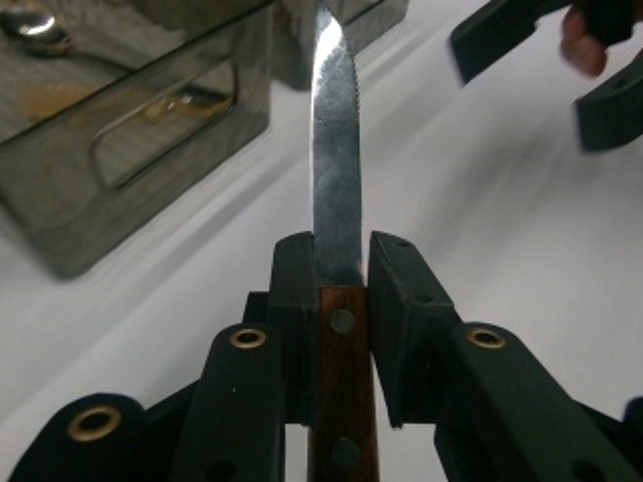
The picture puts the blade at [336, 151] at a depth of 10.5 cm.
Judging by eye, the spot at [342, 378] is 8.2 cm from the camera.
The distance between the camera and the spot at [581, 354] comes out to 19.6 cm.
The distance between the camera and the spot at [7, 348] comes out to 16.9 cm.
